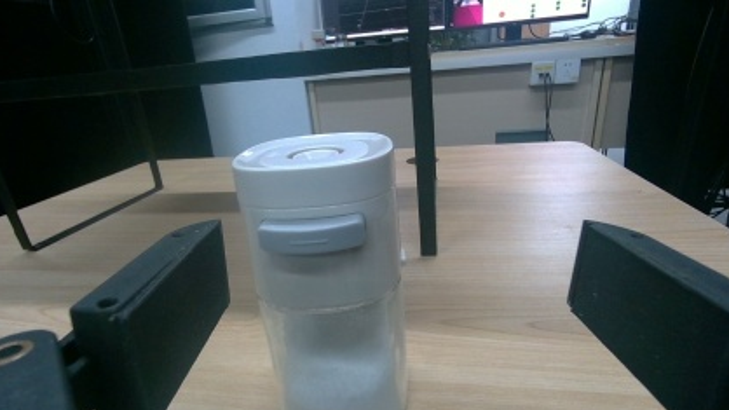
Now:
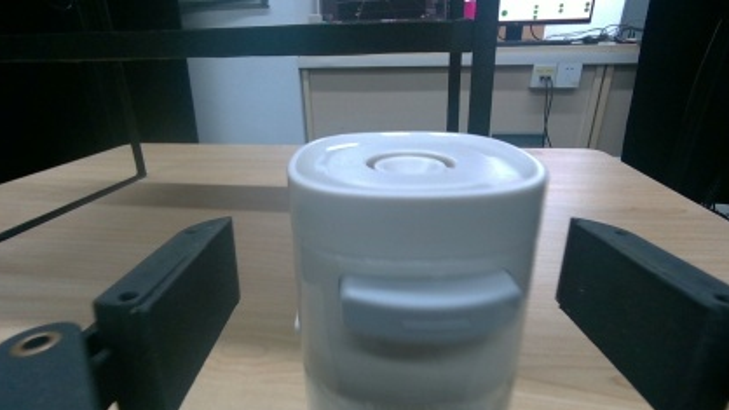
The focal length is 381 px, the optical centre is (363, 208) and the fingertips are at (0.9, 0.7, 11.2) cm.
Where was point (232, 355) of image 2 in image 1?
[231, 319]
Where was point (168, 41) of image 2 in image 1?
[173, 73]
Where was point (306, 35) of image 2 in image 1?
[281, 61]
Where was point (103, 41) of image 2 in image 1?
[121, 77]
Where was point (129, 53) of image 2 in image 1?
[143, 84]
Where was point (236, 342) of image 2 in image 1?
[234, 311]
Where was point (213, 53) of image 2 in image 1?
[212, 80]
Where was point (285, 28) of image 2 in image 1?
[264, 57]
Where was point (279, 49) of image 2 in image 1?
[264, 74]
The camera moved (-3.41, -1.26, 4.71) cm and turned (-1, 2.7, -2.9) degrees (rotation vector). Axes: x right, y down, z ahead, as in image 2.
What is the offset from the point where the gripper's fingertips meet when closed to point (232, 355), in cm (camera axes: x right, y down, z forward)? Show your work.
Match in image 1: (231, 319)
Lens distortion: small
With the camera's turn undone = (231, 319) rotated by (1, -2.7, 2.9) degrees = (206, 306)
Parallax in y = 306 − 355 = -49 px
Pixels from centre = 306 − 208 = 98 px
Depth = (focal length × move down − pixels from centre × move ahead) / parallax = (381 × (-1.26) − 98 × 4.71) / (-49) = (-480.06 − 461.58) / (-49) = -941.64 / (-49) = 19.2 cm
Right of the camera = (x − centre x) × depth / focal length = (232 − 363) × 19.2 / 381 = -6.6 cm
Down from the camera = (y − centre y) × depth / focal length = (355 − 208) × 19.2 / 381 = 7.4 cm
Offset = (right, down, depth) − fingertips = (-6.6, 7.4, 19.2) − (0.9, 0.7, 11.2) = (-7.5, 6.7, 8.0) cm
Is that point where the fingertips would close? no
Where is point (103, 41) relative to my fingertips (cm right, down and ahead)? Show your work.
Match in image 1: (121, 77)
Lens distortion: small
With the camera's turn undone = (121, 77) rotated by (1, -2.7, 2.9) degrees = (101, 52)
Parallax in y = 52 − 41 = 11 px
Pixels from centre = 52 − 208 = -156 px
Depth = (focal length × move down − pixels from centre × move ahead) / parallax = (381 × (-1.26) − (-156) × 4.71) / 11 = (-480.06 − (-734.76)) / 11 = 254.7 / 11 = 23.2 cm
Right of the camera ≈ -16.1 cm
Down from the camera ≈ -10.4 cm
Offset = (right, down, depth) − fingertips = (-16.1, -10.4, 23.2) − (0.9, 0.7, 11.2) = (-17.0, -11.1, 12.0) cm
Is that point where the fingertips would close? no
